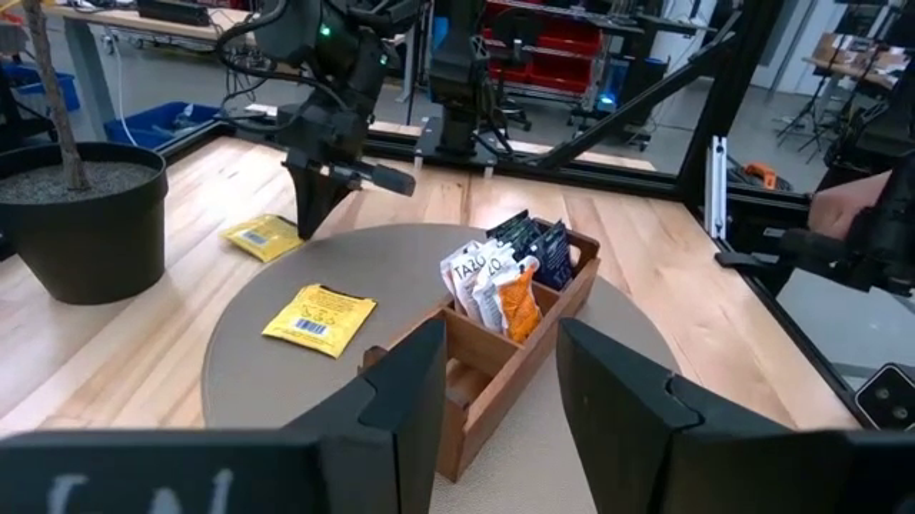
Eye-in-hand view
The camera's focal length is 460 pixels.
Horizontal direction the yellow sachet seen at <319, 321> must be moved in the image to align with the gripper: right.
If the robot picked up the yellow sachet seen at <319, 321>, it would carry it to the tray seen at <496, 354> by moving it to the right in the frame.
